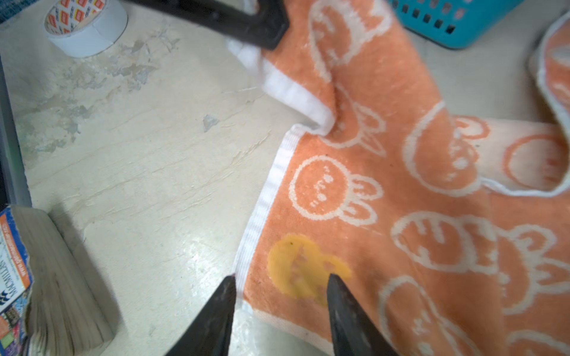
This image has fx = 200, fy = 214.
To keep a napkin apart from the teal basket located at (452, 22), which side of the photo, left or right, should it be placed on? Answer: Left.
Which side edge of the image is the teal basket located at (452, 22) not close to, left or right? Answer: Left.
